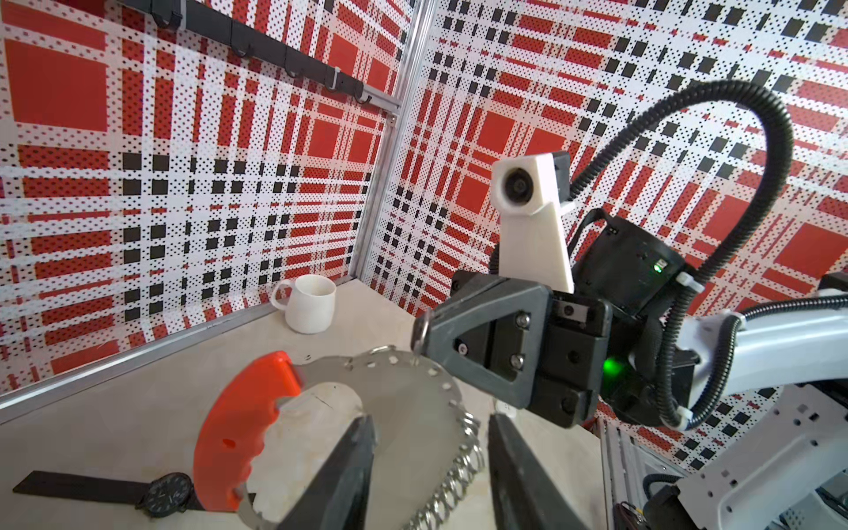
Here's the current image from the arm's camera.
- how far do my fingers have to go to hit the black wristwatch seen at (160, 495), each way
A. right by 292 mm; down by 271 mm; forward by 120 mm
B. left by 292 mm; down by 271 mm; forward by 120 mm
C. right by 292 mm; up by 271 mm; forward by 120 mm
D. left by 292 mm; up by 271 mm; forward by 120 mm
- B. left by 292 mm; down by 271 mm; forward by 120 mm
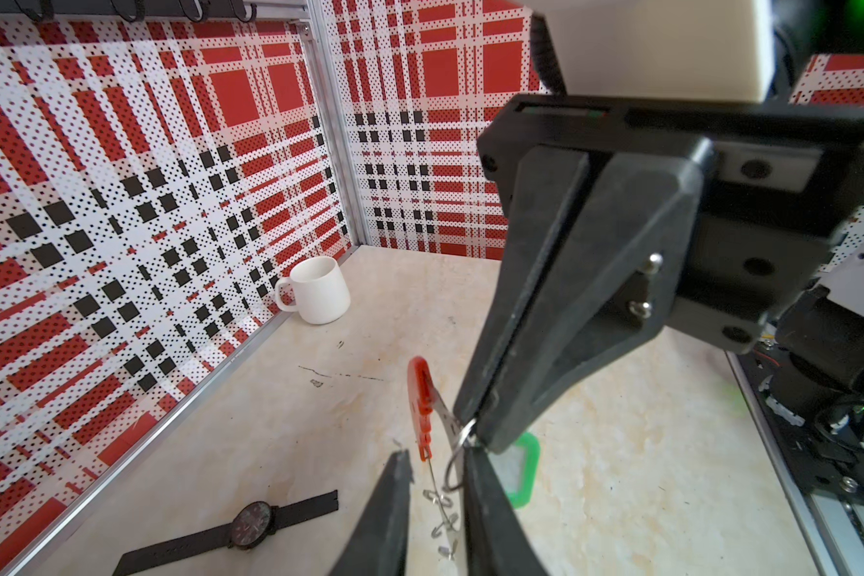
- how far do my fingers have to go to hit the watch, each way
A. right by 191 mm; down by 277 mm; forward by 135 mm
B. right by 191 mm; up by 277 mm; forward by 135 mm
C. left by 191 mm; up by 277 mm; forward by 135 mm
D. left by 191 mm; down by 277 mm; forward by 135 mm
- D. left by 191 mm; down by 277 mm; forward by 135 mm
